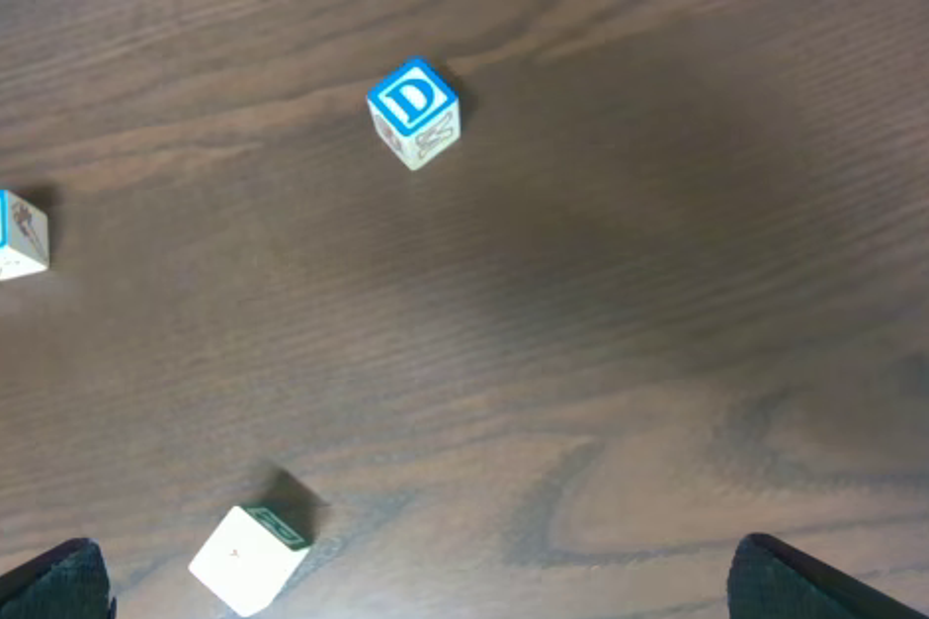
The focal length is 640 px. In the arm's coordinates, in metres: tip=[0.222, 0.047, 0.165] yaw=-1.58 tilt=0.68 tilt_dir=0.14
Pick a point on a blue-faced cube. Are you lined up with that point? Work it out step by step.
Blue-faced cube: pixel (0, 240)
Going straight down, the gripper lands at: (464, 540)
Gap right in the image ≈ -0.202 m
Gap up in the image ≈ 0.128 m
Image right, in the arm's axes = (cos(yaw), sin(yaw)) = (cos(-1.58), sin(-1.58)) = (-0.009, -1.000)
Image up, in the arm's axes = (-sin(yaw), cos(yaw)) = (1.000, -0.009)
Move = gap right × image right + gap up × image up = -0.202 × (-0.009, -1.000) + 0.128 × (1.000, -0.009) = (0.130, 0.201) m
Goal = tip + move = (0.222, 0.047) + (0.130, 0.201) = (0.352, 0.248) m
Length of the move = √(0.130² + 0.201²) = 0.239 m
Lined up (within 0.02 m)? 0.239 ≥ 0.02, so no
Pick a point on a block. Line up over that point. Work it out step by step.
Block: pixel (412, 99)
Going straight down, the gripper lands at: (464, 540)
Gap right in the image ≈ -0.018 m
Gap up in the image ≈ 0.184 m
Image right, in the arm's axes = (cos(yaw), sin(yaw)) = (cos(-1.58), sin(-1.58)) = (-0.009, -1.000)
Image up, in the arm's axes = (-sin(yaw), cos(yaw)) = (1.000, -0.009)
Move = gap right × image right + gap up × image up = -0.018 × (-0.009, -1.000) + 0.184 × (1.000, -0.009) = (0.184, 0.016) m
Goal = tip + move = (0.222, 0.047) + (0.184, 0.016) = (0.406, 0.063) m
Length of the move = √(0.184² + 0.016²) = 0.185 m
Already lined up (within 0.02 m)? 0.185 ≥ 0.02, so no
